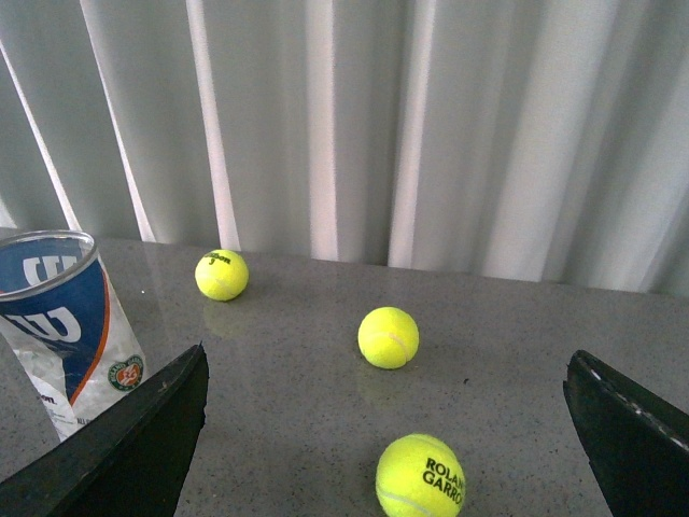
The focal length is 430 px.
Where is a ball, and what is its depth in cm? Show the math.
Pixel: (420, 476)
Opposite edges: (376, 474), (464, 474)
Span in the image = 464 − 376 = 88 px
Actual span ≈ 6.5 cm
Depth = focal length × actual span / span in the image = 430 × 6.5 / 88 = 31.8 cm
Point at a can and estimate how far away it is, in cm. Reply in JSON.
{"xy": [68, 324], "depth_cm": 26.9}
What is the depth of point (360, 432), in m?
0.412
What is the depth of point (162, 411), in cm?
7.8
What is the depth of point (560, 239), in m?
0.656
